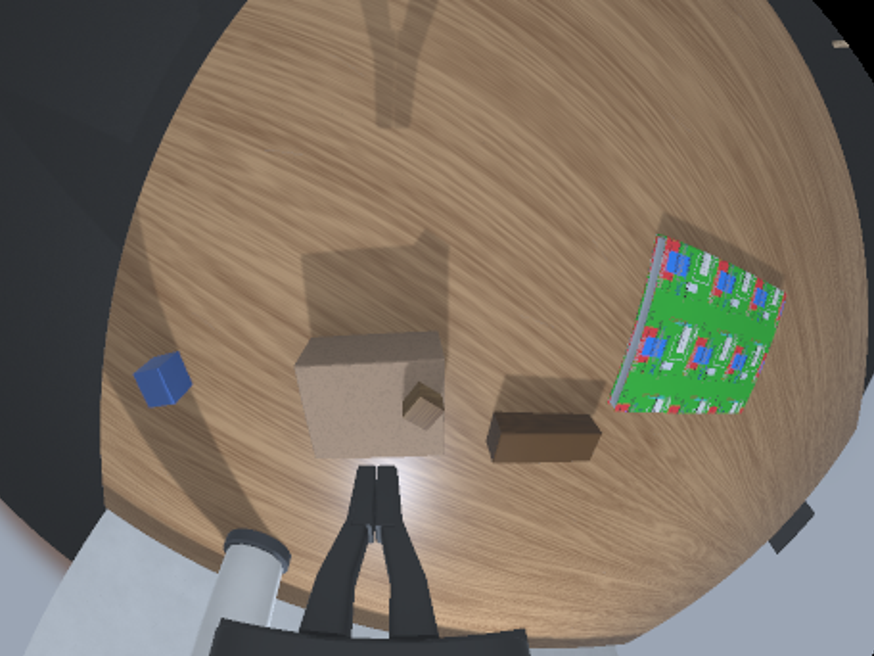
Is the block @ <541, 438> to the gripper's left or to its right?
To reach the block @ <541, 438>, the hand has to go right.

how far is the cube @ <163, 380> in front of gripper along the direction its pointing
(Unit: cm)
Along the gripper's pointing direction, the cube @ <163, 380> lies ahead of the fingertips by 8.8 centimetres.

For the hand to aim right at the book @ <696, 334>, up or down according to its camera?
To aim directly at the book @ <696, 334>, the end effector must shift, in its own camera frame, up.

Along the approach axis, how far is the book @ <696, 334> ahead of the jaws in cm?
The approach-axis offset between the TCP and the book @ <696, 334> is 10.4 centimetres.

